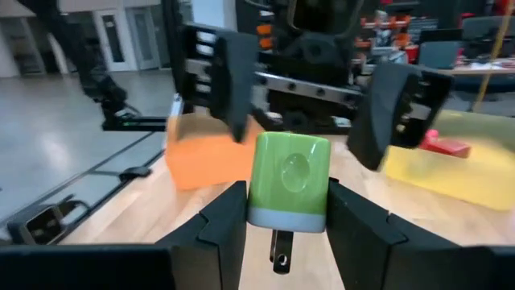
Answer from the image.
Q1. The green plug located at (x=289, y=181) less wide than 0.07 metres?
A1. yes

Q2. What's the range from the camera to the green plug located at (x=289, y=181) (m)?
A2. 0.094 metres

